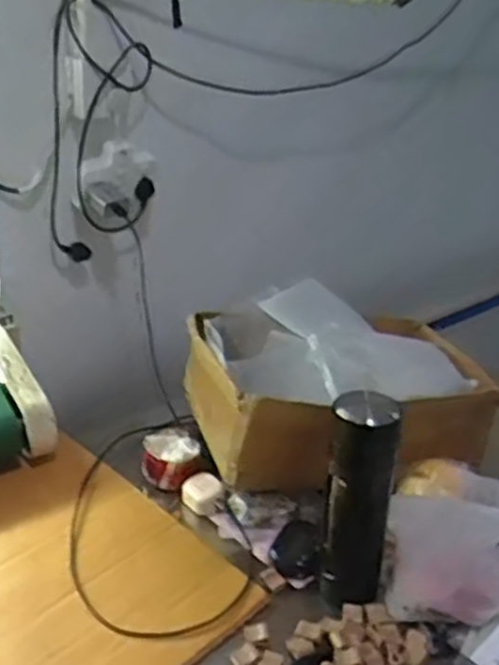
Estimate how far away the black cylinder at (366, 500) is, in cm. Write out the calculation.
Opposite edges: (369, 390), (350, 603)
Real size ≈ 23.2 cm
Apparent size = sqrt((369 - 350)^2 + (603 - 390)^2) = 214 px
Focal length ≈ 760 px
Distance = focal length * real size / apparent size = 760 * 23.2 / 214 = 82.4 cm
